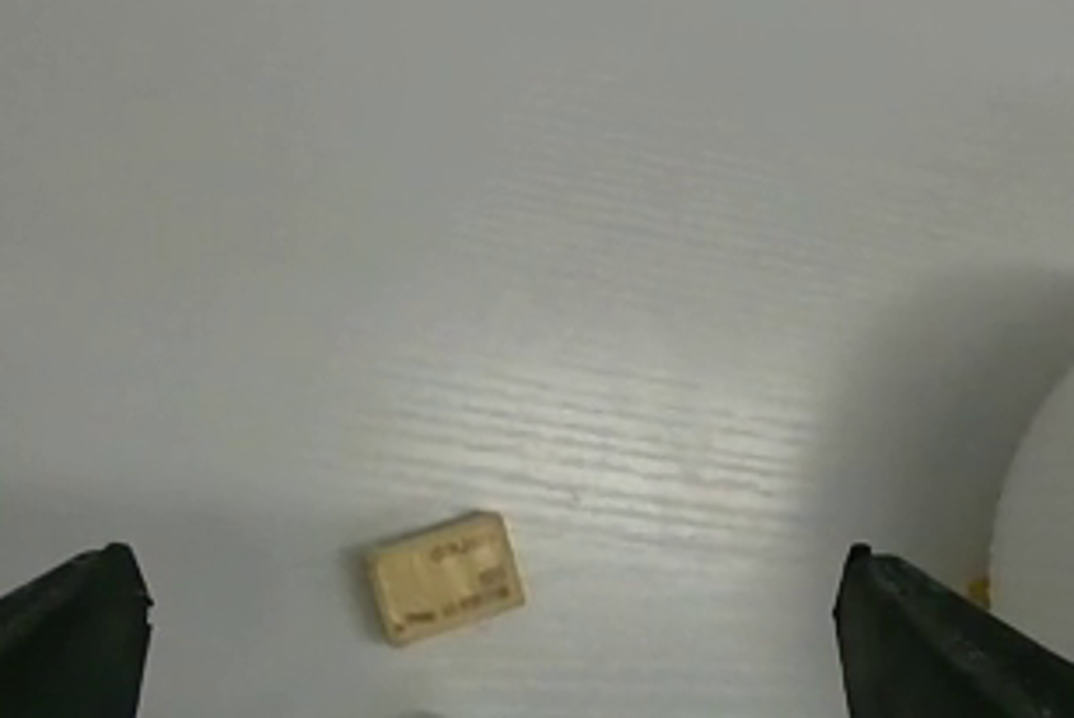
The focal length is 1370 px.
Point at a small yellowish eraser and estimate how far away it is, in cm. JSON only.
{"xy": [453, 572], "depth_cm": 30.8}
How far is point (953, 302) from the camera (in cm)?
34.9
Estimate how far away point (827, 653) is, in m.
0.338
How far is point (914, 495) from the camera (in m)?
0.345
